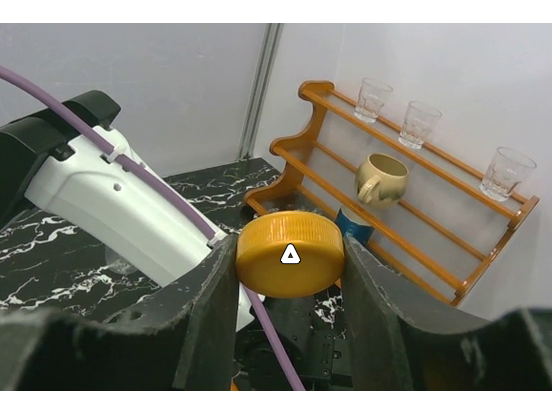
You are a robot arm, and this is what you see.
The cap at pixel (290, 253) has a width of 36 mm.
